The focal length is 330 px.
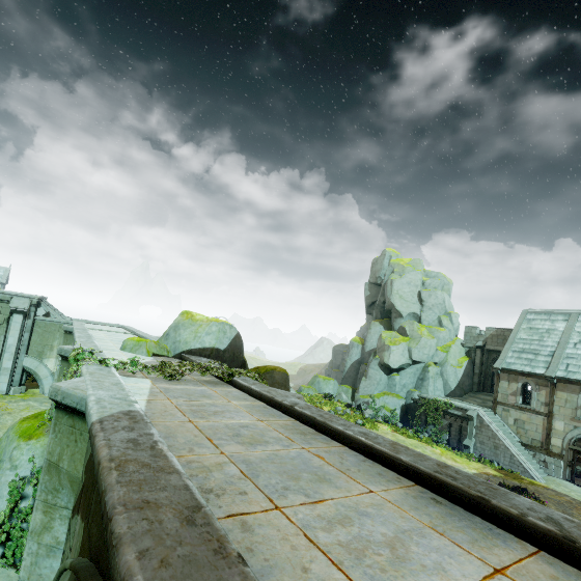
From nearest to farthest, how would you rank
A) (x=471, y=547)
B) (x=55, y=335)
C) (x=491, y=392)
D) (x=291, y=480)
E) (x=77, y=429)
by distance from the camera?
(x=471, y=547), (x=291, y=480), (x=77, y=429), (x=55, y=335), (x=491, y=392)

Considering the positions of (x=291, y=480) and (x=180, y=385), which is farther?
(x=180, y=385)

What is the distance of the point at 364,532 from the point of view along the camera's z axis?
285 centimetres

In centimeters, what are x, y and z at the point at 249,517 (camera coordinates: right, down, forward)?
(-36, 197, 277)

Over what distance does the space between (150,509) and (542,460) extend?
3336 centimetres

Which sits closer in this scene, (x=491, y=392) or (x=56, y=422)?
(x=56, y=422)

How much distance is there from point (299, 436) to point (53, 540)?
4.16 meters

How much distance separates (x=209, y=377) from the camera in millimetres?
9612

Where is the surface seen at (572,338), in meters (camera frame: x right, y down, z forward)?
(23.17, 4.11, 28.27)

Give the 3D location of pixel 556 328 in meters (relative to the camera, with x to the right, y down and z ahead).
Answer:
(23.07, 3.43, 29.78)

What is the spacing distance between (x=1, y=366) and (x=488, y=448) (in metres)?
35.0

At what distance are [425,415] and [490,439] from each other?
19.2ft

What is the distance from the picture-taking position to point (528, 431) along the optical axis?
27.3 meters

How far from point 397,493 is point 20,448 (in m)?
8.81

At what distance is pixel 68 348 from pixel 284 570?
954 centimetres

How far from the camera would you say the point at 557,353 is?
27.9 m

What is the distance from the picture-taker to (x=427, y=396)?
31.8 metres

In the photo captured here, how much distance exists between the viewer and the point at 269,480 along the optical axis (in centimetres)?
353

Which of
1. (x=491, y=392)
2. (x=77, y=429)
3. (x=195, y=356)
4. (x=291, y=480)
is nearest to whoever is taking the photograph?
(x=291, y=480)

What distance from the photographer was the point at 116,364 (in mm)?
7701

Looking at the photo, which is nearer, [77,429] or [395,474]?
[395,474]

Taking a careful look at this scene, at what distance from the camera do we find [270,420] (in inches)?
235

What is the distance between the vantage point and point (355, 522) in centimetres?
299
